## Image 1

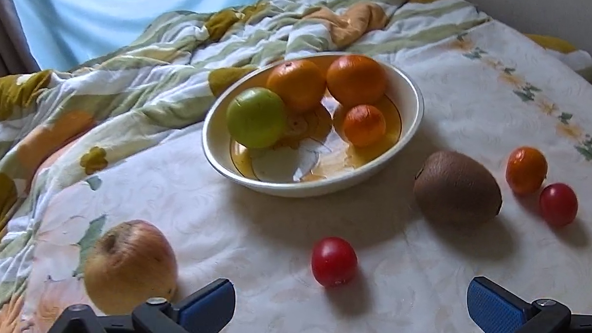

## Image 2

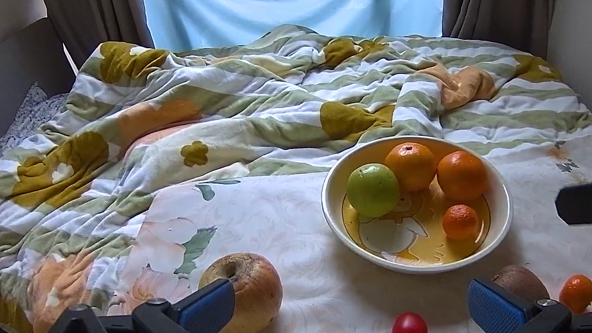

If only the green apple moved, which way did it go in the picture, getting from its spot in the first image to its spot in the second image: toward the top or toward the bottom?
toward the bottom
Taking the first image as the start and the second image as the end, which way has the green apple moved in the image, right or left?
right
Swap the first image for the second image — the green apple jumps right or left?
right
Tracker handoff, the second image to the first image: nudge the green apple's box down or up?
up
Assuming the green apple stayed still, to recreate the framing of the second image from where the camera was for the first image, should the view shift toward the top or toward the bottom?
toward the top
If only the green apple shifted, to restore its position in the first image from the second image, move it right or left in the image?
left
